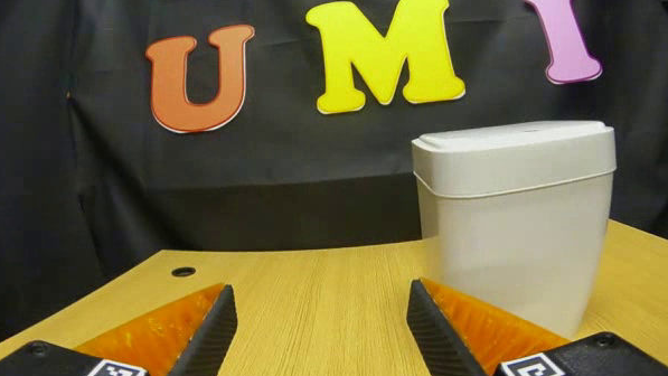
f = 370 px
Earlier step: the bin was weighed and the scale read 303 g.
Q1. If you measured straight from the white desktop garbage bin at pixel x=514, y=222 to the wooden desk at pixel x=306, y=356 with a ruler, what would you get, in meters? No need to be exact.
A1. Roughly 0.29 m.

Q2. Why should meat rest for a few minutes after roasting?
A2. Resting helps the meat keep its juices when it is cut.

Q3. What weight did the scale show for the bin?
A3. 303 g

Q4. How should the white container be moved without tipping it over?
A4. Slowly, keeping it upright.

Q5. Is the gap between the camera and the white desktop garbage bin at pixel x=514, y=222 smaller than 0.67 m?
A5. Yes.

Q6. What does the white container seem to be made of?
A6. It seems to be made of plastic.

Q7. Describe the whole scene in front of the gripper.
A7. A white bin with a lid stands on the right side of a light wood-look desk. Behind it hangs a dark cloth with large colorful letters on it. Two orange and black gripper fingers reach in from the bottom of the view.

